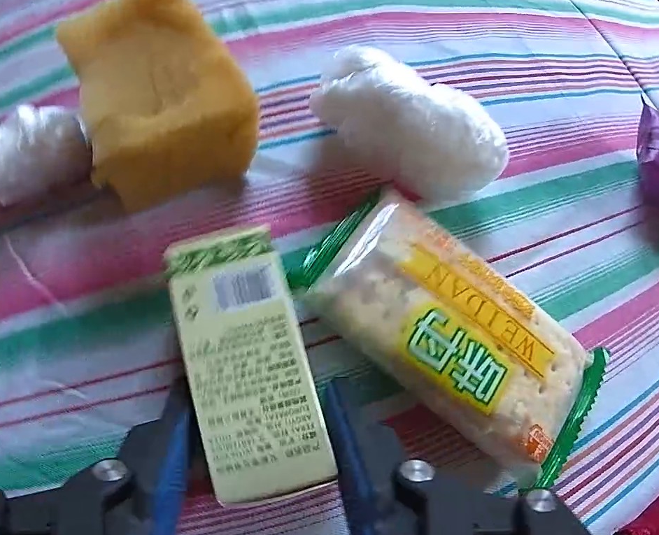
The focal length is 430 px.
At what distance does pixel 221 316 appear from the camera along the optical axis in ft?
0.342

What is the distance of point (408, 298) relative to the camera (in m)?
0.125

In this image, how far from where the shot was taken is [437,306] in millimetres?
125

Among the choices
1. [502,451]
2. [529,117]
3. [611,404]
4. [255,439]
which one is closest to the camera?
[255,439]

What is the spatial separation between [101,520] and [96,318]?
8.8 centimetres

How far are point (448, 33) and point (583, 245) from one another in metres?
0.131

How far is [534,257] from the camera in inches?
6.24

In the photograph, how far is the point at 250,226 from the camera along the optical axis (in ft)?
0.492

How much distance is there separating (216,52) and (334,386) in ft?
0.359

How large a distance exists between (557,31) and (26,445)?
356 millimetres

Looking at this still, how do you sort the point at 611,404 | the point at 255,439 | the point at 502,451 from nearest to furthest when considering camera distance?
the point at 255,439, the point at 502,451, the point at 611,404

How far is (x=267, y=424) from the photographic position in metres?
0.096

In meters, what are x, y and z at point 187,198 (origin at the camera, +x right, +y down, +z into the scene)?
(-0.052, -0.026, 0.151)

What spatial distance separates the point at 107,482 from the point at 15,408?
81 mm

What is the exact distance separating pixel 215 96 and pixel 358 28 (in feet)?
0.373

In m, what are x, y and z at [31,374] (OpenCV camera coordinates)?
(-0.101, 0.037, 0.119)

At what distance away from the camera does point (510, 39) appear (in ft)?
0.694

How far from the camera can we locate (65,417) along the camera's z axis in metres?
0.116

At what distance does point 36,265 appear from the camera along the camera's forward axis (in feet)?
0.439

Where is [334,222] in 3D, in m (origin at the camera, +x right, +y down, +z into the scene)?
(0.002, -0.016, 0.154)

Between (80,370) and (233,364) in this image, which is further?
(80,370)

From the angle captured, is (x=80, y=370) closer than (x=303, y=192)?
Yes
